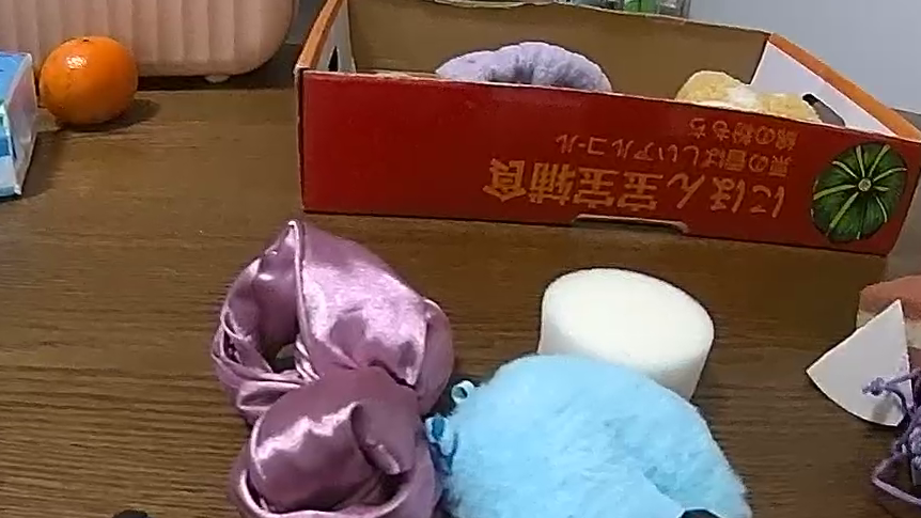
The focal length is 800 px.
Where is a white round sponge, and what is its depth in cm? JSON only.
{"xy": [625, 329], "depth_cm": 25.4}
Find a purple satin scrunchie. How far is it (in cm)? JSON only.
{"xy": [337, 409], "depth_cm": 17.5}
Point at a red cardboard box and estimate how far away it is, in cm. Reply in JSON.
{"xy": [593, 179], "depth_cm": 36.7}
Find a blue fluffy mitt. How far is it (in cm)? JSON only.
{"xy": [582, 479], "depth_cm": 19.2}
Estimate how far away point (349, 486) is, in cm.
18.0
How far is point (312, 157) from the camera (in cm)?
35.9
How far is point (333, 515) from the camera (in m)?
0.18
